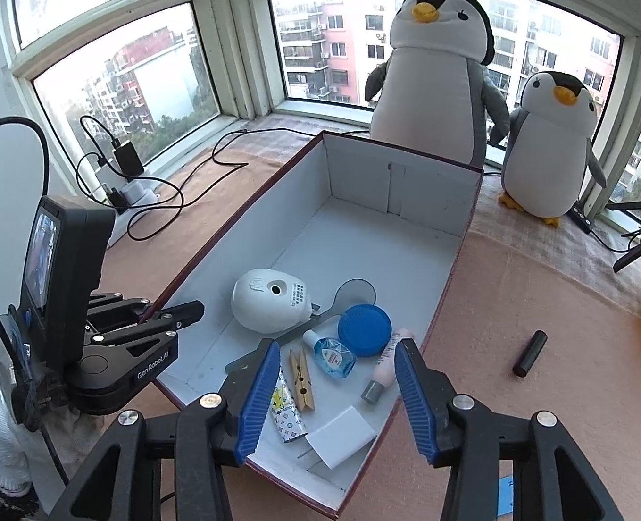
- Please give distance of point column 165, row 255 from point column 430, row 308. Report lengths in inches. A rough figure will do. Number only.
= 14
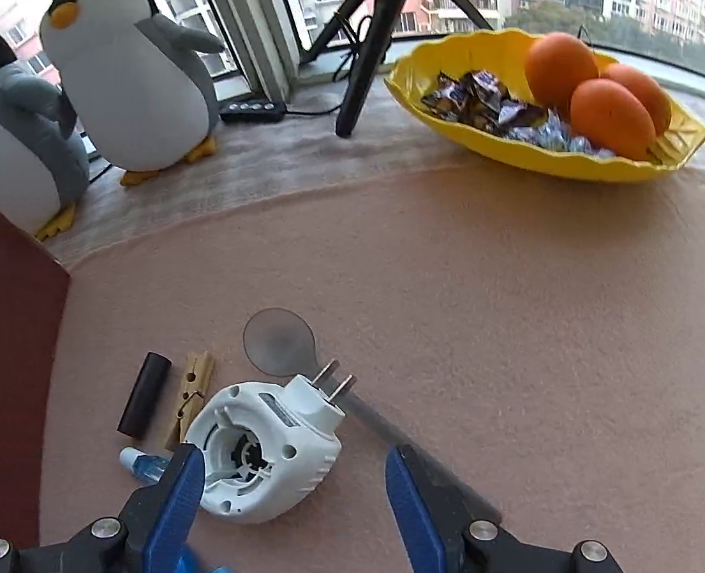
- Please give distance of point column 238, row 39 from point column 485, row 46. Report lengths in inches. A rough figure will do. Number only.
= 9
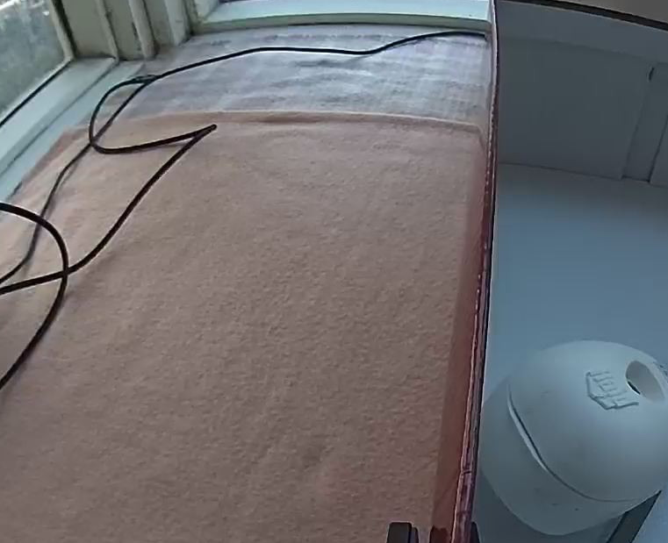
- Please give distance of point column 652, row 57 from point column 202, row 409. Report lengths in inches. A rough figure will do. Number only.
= 11
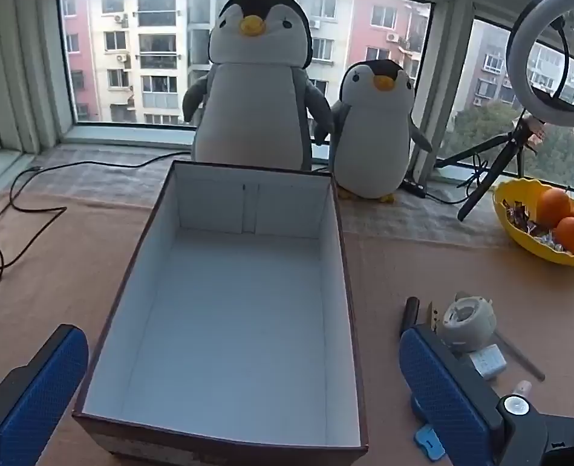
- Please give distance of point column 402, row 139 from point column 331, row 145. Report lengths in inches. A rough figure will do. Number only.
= 4
